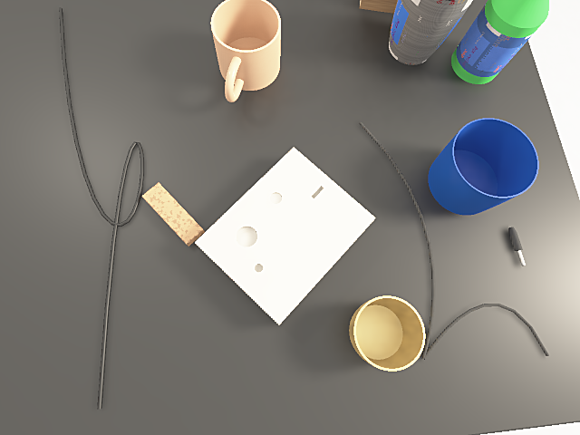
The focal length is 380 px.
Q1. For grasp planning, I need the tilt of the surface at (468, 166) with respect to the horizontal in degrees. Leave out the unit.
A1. 0

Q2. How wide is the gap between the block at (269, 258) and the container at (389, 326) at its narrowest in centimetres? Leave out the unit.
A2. 4.8

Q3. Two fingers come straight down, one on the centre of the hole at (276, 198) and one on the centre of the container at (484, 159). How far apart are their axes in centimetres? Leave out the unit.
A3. 22.9

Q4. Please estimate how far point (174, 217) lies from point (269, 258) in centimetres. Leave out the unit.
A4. 12.0

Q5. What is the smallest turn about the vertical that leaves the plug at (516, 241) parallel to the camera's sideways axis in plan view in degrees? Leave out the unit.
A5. 80

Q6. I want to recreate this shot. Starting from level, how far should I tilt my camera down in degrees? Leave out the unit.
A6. 74

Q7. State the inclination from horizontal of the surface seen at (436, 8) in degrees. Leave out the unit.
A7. 89

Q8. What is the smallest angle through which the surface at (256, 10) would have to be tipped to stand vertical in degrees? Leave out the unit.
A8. 0

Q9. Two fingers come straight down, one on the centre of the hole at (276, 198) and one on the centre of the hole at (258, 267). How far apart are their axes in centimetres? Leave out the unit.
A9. 7.8

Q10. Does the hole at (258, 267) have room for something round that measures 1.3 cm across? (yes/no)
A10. no

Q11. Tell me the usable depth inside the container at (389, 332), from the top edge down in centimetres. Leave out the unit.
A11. 4.6

